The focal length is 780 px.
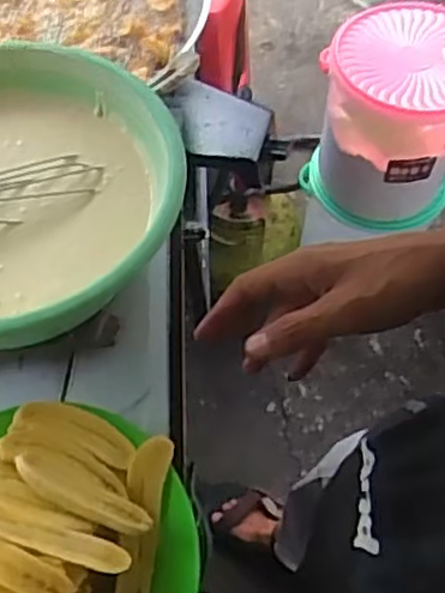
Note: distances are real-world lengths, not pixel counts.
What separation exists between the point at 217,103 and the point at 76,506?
2.176ft

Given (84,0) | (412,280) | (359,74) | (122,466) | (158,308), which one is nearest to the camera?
(412,280)

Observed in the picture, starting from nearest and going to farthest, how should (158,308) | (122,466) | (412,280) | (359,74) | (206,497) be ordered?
(412,280)
(122,466)
(158,308)
(359,74)
(206,497)

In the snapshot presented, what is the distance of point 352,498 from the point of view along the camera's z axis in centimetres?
57.9

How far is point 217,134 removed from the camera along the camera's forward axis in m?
1.019

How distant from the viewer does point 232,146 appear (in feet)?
3.326

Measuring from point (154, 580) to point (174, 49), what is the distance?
22.88 inches

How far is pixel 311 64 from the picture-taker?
6.387 ft

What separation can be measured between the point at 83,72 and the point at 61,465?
345mm

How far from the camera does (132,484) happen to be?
1.794 feet

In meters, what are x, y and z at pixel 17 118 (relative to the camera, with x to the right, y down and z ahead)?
(-0.186, -0.162, 0.686)

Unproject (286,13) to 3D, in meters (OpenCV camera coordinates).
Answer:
(0.165, -0.742, 2.042)

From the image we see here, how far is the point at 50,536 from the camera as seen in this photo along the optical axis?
0.499 metres

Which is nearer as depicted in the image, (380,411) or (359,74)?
(359,74)

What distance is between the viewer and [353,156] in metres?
1.294

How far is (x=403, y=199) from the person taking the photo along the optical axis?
1361 millimetres

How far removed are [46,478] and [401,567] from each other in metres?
0.226

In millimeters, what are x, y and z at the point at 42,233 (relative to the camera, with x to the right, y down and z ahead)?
(-148, -52, 632)

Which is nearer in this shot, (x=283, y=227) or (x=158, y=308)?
(x=158, y=308)

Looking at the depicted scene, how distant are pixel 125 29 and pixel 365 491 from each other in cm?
59.8

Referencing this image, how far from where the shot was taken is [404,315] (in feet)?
1.504

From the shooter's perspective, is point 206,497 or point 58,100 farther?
point 206,497

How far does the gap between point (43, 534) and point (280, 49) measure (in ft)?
5.465
